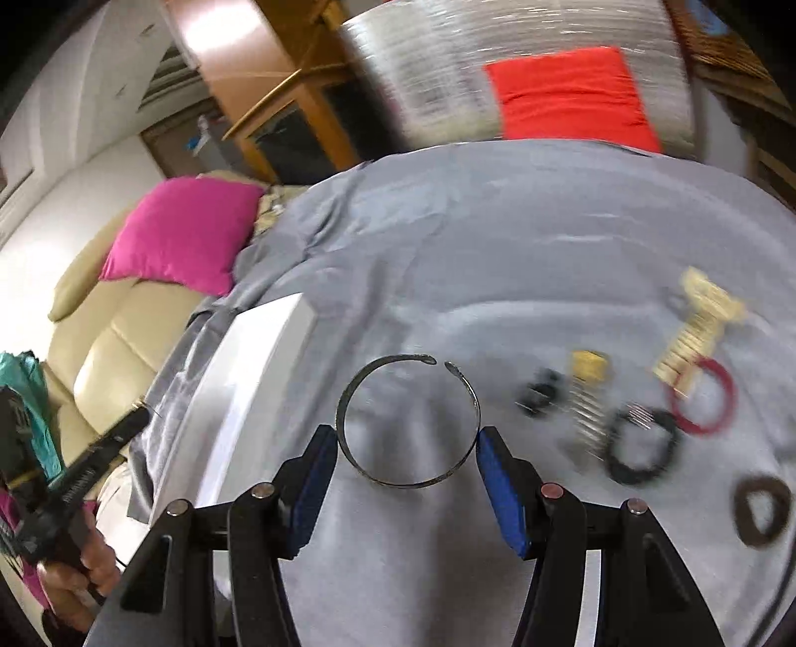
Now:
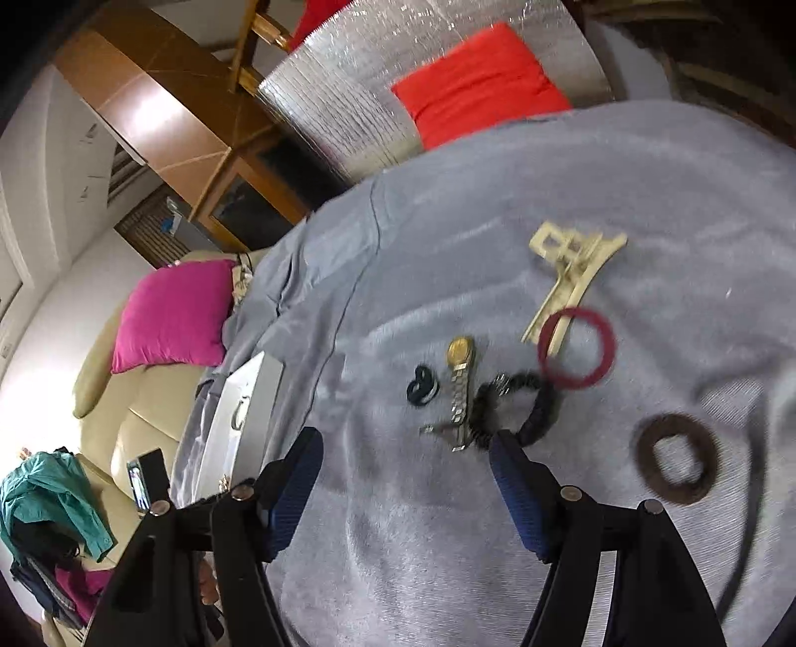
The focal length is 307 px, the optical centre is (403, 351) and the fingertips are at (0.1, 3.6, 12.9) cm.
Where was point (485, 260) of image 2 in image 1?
[598, 274]
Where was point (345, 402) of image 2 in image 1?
[410, 384]
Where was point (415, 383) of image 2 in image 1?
[531, 388]
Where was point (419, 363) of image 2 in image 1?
[537, 366]
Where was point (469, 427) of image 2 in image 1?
[597, 453]
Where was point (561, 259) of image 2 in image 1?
[708, 308]
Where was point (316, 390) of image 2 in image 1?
[367, 358]
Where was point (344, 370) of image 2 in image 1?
[410, 344]
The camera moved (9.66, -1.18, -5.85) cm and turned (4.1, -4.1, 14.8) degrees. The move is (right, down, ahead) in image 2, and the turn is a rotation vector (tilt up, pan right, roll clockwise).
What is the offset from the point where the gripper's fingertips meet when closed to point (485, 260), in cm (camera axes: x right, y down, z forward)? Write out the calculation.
Match in image 1: (598, 274)
Lens distortion: too large to triangulate
Depth by eye ≈ 29.3 cm
Right of the camera ≈ 8.3 cm
Down from the camera ≈ -9.2 cm
Offset = (right, down, depth) - fingertips = (8.3, -9.2, 29.3) - (0.1, 3.6, 12.9) = (8.2, -12.8, 16.4) cm
Between the fingers? no
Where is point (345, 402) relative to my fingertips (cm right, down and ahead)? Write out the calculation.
Match in image 1: (410, 384)
Lens distortion: small
With the camera's turn undone = (410, 384) rotated by (-4.1, 4.1, -14.8) degrees = (443, 401)
Parallax in x = 443 - 345 = 98 px
Pixels from centre = 443 - 403 = 40 px
Depth = (focal length · move right - pixels from centre · move ahead) / parallax = (307 · 9.66 - 40 · (-5.85)) / 98 = (2965.62 - (-234)) / 98 = 3199.62 / 98 = 32.6 cm
Right of the camera ≈ -6.3 cm
Down from the camera ≈ 5.6 cm
Offset = (right, down, depth) - fingertips = (-6.3, 5.6, 32.6) - (0.1, 3.6, 12.9) = (-6.4, 2.0, 19.7) cm
Between the fingers? no
